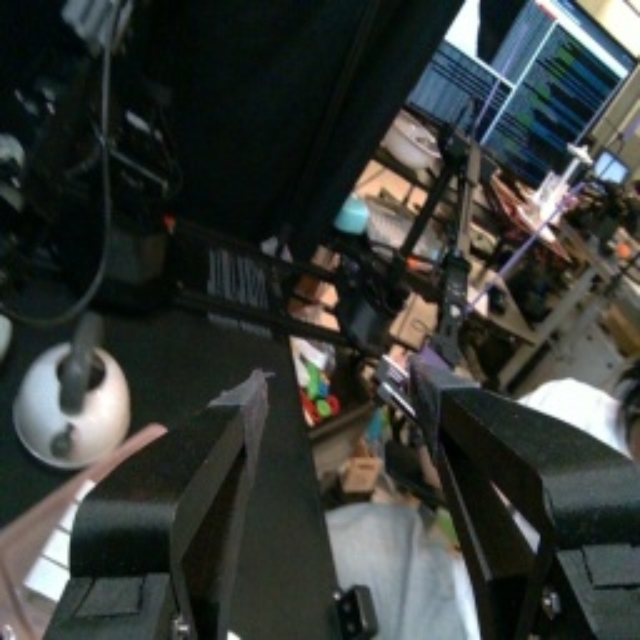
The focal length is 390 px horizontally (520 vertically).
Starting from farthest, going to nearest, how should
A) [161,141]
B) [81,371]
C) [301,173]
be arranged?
[301,173]
[161,141]
[81,371]

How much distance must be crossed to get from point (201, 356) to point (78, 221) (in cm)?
24.1

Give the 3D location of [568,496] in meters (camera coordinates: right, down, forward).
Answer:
(0.045, 0.024, 0.071)

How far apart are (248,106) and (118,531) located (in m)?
0.73

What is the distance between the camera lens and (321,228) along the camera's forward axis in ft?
2.83

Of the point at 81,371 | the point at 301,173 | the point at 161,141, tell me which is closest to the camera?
the point at 81,371

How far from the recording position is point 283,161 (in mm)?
788

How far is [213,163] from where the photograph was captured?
29.88 inches

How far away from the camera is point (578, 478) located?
0.07m

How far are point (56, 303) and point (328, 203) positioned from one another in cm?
51.3

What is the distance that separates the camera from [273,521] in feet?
1.78

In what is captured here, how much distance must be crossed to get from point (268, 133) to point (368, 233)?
376mm

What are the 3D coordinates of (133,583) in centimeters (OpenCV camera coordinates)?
(-3.3, 3.5, 6.9)

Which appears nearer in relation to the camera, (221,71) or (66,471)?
(66,471)

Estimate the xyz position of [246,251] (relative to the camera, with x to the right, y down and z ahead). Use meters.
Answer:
(-0.160, -0.116, 0.846)

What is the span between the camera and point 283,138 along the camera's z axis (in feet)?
2.50

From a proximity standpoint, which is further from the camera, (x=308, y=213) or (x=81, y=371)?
(x=308, y=213)

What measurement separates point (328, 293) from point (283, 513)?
0.49 metres

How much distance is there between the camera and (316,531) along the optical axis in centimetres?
57.0

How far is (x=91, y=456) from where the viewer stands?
45.3 cm

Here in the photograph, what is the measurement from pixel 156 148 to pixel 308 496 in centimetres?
44.3

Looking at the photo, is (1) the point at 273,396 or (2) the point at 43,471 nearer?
(2) the point at 43,471

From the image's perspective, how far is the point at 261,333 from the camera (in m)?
0.75
